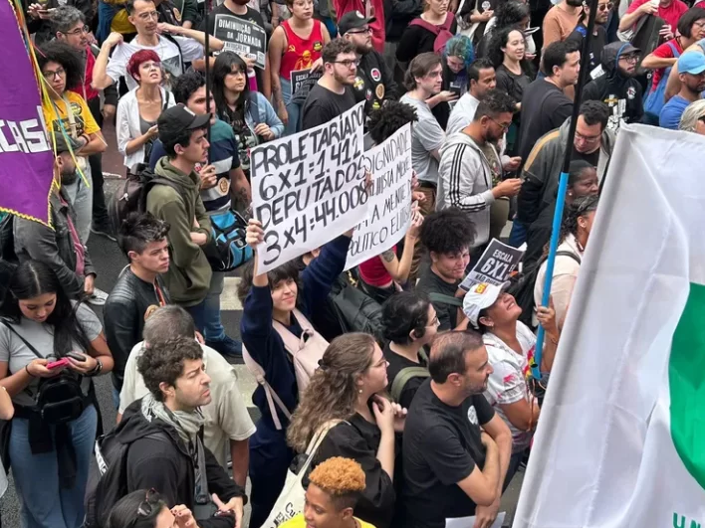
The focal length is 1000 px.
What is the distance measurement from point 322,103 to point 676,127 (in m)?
2.85

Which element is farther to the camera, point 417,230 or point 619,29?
point 619,29

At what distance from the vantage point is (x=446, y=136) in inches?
291

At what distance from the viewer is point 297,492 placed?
3971mm

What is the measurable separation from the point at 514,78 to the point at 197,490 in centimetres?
570

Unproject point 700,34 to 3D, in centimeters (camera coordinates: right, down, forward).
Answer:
(323, -213, 930)

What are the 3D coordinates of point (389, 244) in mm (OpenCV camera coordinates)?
(201, -107, 5386)

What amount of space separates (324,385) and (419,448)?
468 millimetres

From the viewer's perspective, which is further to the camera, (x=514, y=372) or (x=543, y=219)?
(x=543, y=219)

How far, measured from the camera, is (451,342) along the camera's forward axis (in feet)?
13.5

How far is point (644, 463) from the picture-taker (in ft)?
7.75

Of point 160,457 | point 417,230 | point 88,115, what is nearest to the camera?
point 160,457

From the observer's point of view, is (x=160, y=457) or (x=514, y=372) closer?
(x=160, y=457)

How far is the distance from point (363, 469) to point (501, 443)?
2.63ft

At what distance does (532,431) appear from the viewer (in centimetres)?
484

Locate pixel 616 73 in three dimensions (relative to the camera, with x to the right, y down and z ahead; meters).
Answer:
(2.19, -1.58, 8.30)

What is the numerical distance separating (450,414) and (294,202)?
1.25m

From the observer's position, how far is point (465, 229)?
554 centimetres

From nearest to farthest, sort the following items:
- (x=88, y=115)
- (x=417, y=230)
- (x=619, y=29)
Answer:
1. (x=417, y=230)
2. (x=88, y=115)
3. (x=619, y=29)

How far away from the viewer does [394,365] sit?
15.2ft

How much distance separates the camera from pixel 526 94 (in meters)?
7.91

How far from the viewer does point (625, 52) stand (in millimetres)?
8112

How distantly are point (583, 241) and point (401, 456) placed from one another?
6.30 ft
